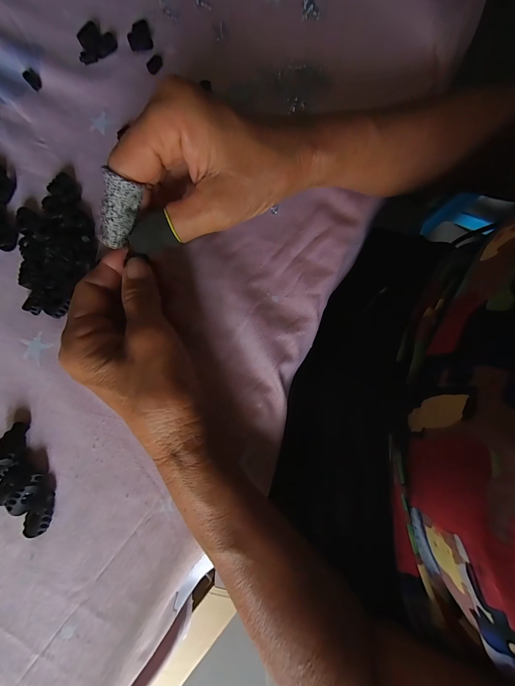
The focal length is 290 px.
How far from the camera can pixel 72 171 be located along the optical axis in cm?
25.4

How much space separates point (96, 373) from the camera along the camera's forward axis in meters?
0.157

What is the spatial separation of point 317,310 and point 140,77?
0.920ft

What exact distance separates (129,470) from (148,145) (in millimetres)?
207

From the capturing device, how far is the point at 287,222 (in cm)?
25.0

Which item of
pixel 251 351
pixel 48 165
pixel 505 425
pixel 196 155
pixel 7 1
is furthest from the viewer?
pixel 7 1

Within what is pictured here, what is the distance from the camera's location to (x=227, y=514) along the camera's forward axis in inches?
6.53

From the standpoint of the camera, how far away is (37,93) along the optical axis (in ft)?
0.875

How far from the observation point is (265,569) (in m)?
0.168

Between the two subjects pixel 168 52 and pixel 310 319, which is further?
pixel 168 52

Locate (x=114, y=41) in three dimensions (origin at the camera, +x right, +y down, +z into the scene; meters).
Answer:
(-0.138, -0.292, 0.276)

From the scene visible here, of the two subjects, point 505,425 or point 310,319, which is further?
point 310,319

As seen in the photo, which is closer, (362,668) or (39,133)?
(362,668)

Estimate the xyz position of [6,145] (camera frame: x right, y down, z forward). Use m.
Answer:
(-0.227, -0.179, 0.256)

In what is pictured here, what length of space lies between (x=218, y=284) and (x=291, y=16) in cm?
29.3

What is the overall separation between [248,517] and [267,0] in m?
0.469

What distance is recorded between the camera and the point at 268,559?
0.170m

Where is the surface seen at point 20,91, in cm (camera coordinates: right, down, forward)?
(-22.2, -23.6, 26.5)

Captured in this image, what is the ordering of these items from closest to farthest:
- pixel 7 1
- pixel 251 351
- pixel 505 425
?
1. pixel 505 425
2. pixel 251 351
3. pixel 7 1

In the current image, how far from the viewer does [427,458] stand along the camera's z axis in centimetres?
15.0

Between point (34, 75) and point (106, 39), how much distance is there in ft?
0.251

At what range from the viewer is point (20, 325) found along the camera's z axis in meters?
0.228

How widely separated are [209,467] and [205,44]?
1.238 ft
